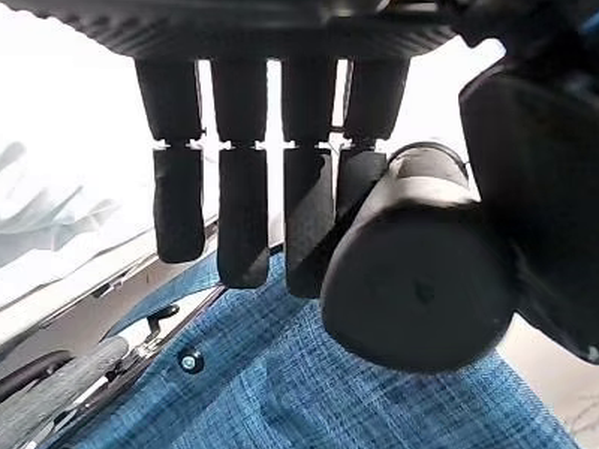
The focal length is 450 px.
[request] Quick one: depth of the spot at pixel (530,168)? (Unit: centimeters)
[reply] 6.3
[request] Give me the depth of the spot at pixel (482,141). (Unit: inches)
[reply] 2.7
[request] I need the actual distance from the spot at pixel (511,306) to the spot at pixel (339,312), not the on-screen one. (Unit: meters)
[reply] 0.028
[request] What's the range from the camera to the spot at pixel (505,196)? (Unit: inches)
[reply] 2.7
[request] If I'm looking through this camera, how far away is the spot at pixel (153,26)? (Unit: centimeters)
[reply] 6.8
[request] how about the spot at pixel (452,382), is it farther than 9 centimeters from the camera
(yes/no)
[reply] Yes
